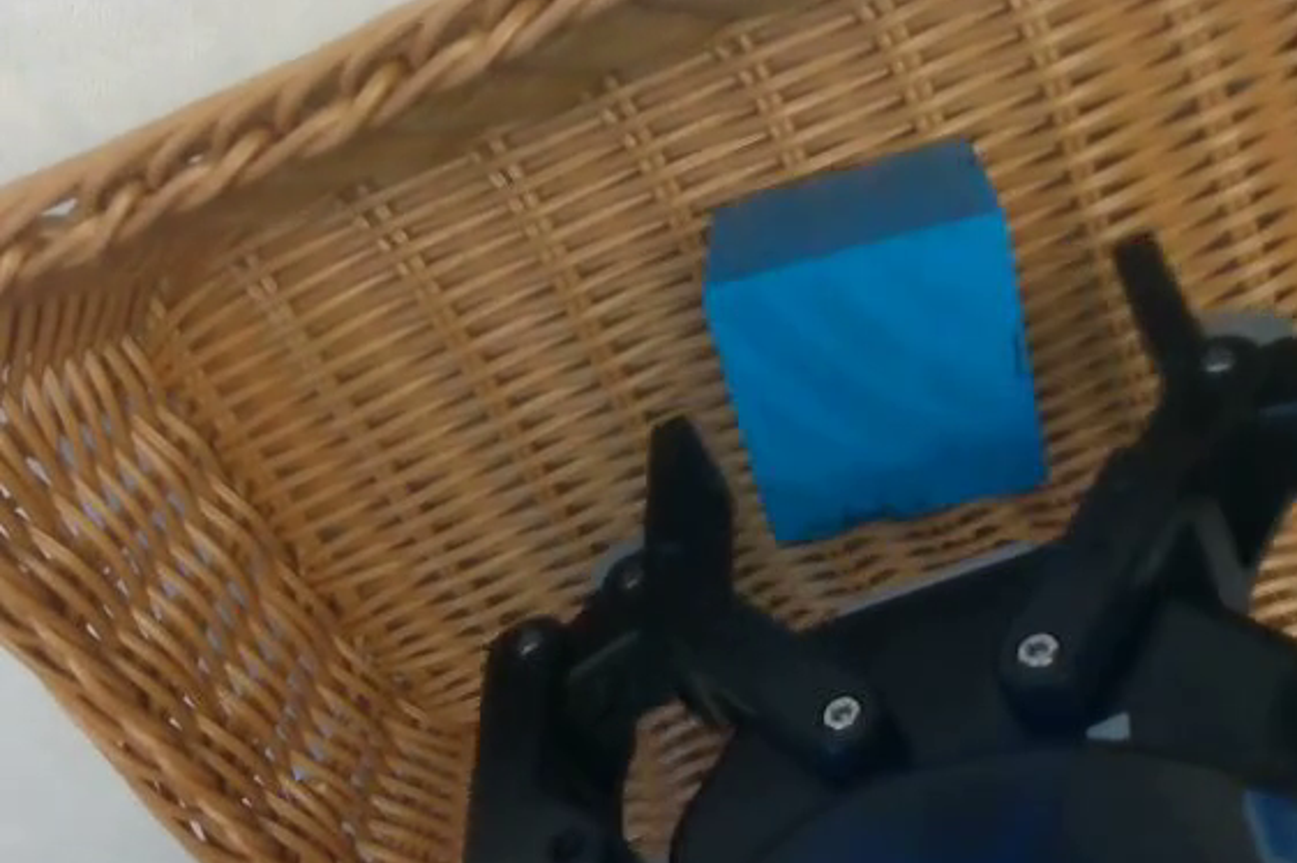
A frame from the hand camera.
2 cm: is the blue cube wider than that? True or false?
true
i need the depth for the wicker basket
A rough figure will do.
29 cm
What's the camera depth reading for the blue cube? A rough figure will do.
23 cm
